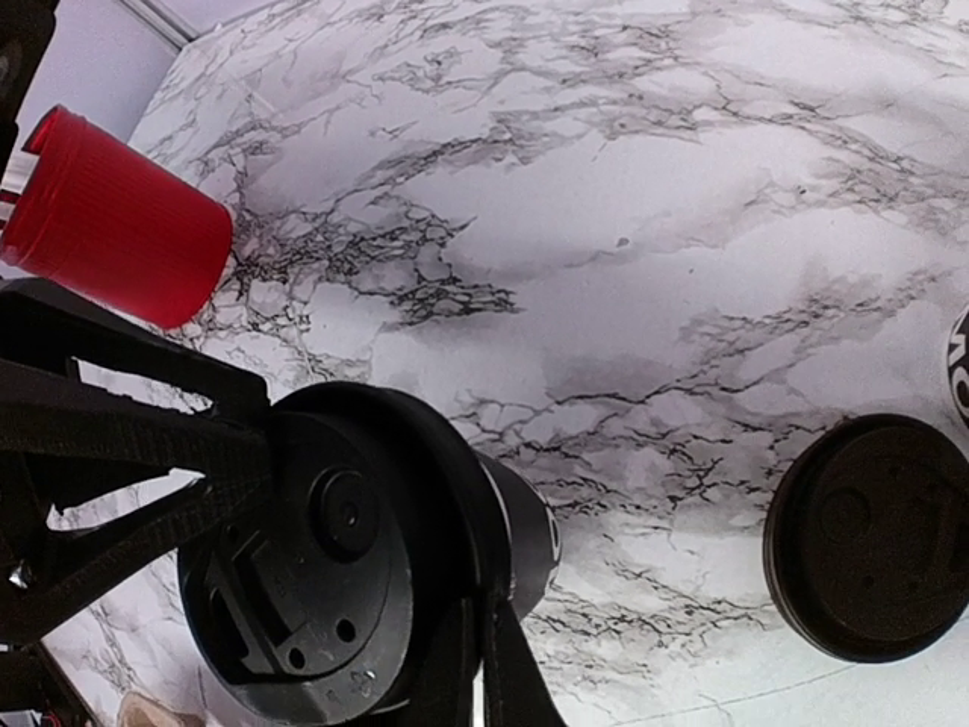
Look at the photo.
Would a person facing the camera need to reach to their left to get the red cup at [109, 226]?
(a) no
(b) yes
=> a
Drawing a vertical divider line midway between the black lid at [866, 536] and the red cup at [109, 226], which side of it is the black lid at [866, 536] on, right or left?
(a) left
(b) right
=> b
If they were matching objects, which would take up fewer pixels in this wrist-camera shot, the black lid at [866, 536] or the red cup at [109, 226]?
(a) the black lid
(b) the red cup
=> b
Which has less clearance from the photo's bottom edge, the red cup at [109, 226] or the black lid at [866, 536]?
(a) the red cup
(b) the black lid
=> b
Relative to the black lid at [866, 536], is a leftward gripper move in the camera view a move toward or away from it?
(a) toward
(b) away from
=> b
